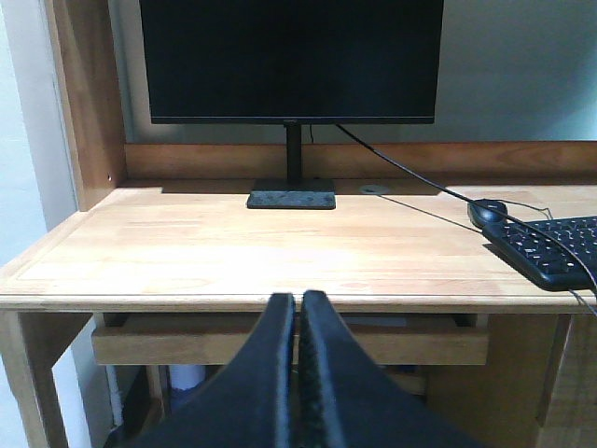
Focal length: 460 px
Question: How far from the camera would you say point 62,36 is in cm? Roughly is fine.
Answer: It's about 75 cm away.

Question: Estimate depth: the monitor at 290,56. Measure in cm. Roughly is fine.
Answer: I'd say 82 cm.

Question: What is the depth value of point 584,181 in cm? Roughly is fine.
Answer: Estimated at 101 cm.

